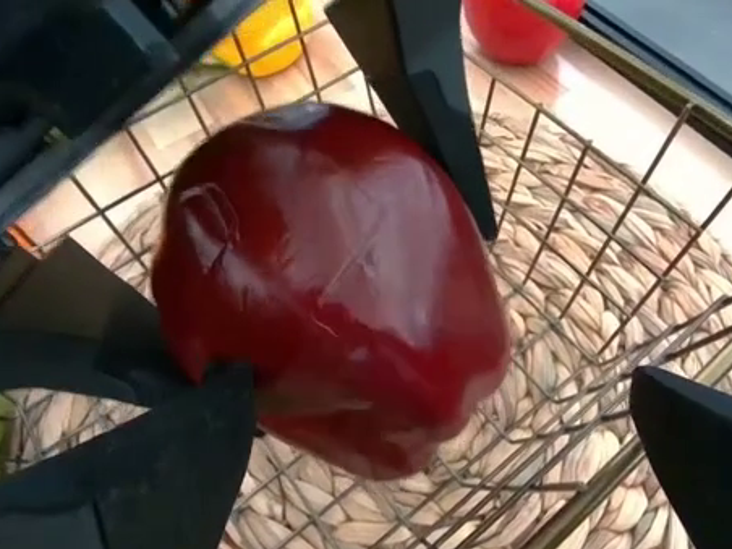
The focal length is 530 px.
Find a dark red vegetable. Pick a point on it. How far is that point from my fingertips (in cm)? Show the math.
Where the fingertips would meet: at (452, 384), depth ≈ 10.9 cm
Dark red vegetable: at (321, 280), depth ≈ 9.8 cm
Forward = object depth − fingertip depth = 9.8 − 10.9 = -1.1 cm
Right of the fingertips ≈ -2.5 cm
Down from the fingertips ≈ -2.1 cm
Straight-line distance = √(forward² + right² + down²) = √((-1.1)² + (-2.5)² + (-2.1)²) = 3.4 cm
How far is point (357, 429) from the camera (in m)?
0.11
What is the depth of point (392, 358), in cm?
10.2
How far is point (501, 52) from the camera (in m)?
0.35
